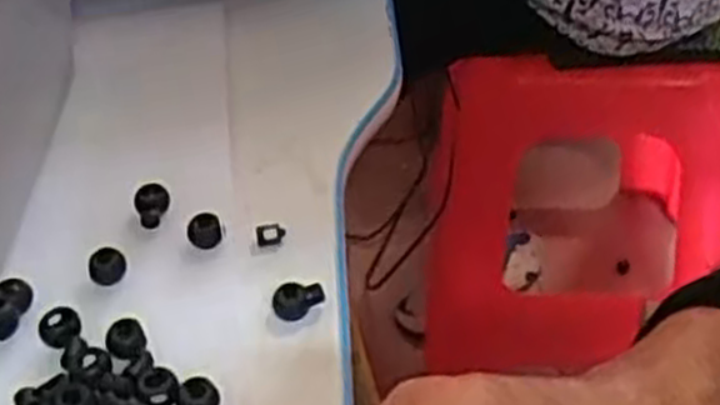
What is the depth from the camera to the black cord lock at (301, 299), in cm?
46.3
